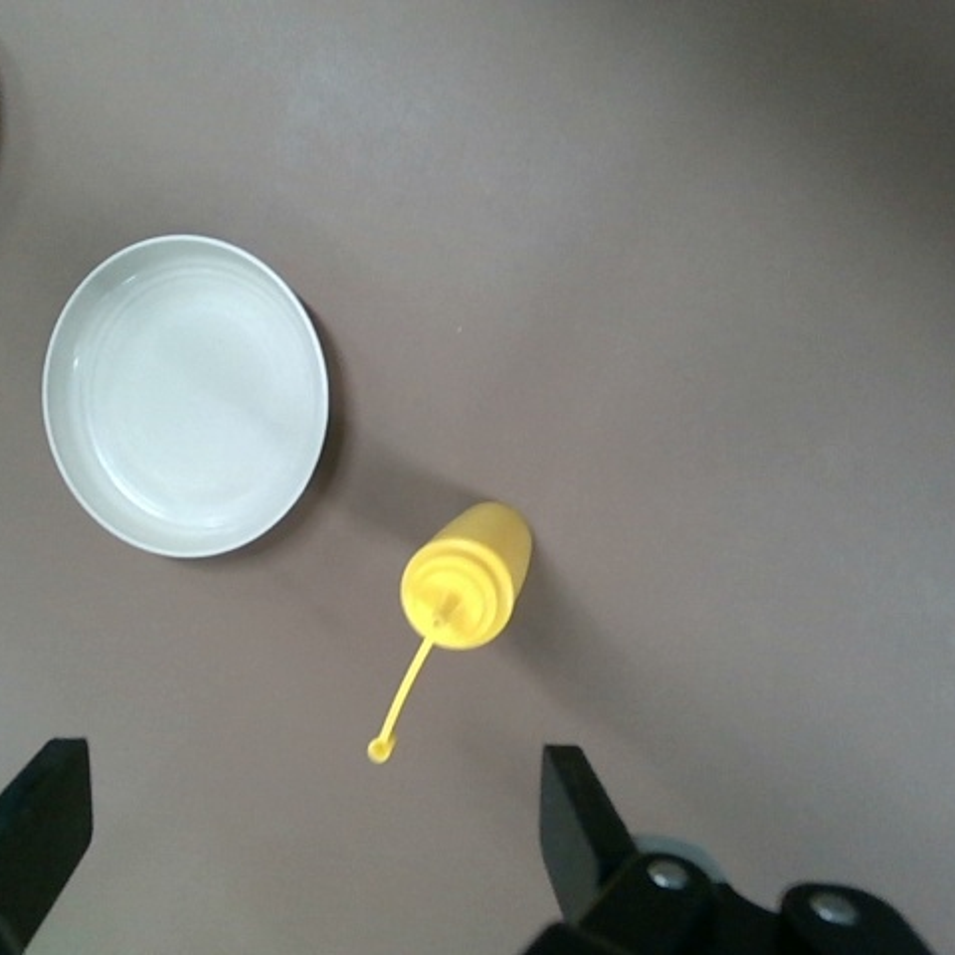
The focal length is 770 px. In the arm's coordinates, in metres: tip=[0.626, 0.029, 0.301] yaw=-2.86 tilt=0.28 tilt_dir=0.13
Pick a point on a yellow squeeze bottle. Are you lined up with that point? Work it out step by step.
Yellow squeeze bottle: pixel (462, 581)
Where the gripper would land: (447, 599)
Offset right in the image ≈ 0.005 m
Offset up in the image ≈ 0.008 m
Image right, in the arm's axes = (cos(yaw), sin(yaw)) = (cos(-2.86), sin(-2.86)) = (-0.961, -0.278)
Image up, in the arm's axes = (-sin(yaw), cos(yaw)) = (0.278, -0.961)
Move = offset right × image right + offset up × image up = 0.005 × (-0.961, -0.278) + 0.008 × (0.278, -0.961) = (-0.003, -0.009) m
New position = tip + move = (0.626, 0.029) + (-0.003, -0.009) = (0.623, 0.020) m
Length of the move = √((-0.003)² + (-0.009)²) = 0.009 m
Lined up (within 0.02 m)? 0.009 < 0.02, so yes
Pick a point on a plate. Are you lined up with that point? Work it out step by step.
Plate: pixel (184, 388)
Where the gripper would land: (447, 599)
Offset right in the image ≈ -0.196 m
Offset up in the image ≈ 0.095 m
Image right, in the arm's axes = (cos(yaw), sin(yaw)) = (cos(-2.86), sin(-2.86)) = (-0.961, -0.278)
Image up, in the arm's axes = (-sin(yaw), cos(yaw)) = (0.278, -0.961)
Move = offset right × image right + offset up × image up = -0.196 × (-0.961, -0.278) + 0.095 × (0.278, -0.961) = (0.215, -0.037) m
New position = tip + move = (0.626, 0.029) + (0.215, -0.037) = (0.841, -0.008) m
Length of the move = √(0.215² + (-0.037)²) = 0.218 m
Lined up (within 0.02 m)? 0.218 ≥ 0.02, so no
